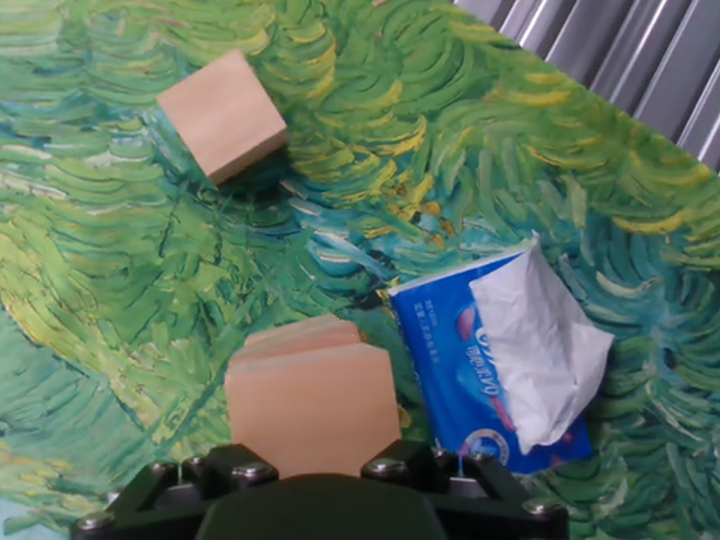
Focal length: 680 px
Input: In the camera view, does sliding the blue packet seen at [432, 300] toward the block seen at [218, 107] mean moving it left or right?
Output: Left.
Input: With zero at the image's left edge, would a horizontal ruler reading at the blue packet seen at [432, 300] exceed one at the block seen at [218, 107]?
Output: Yes.
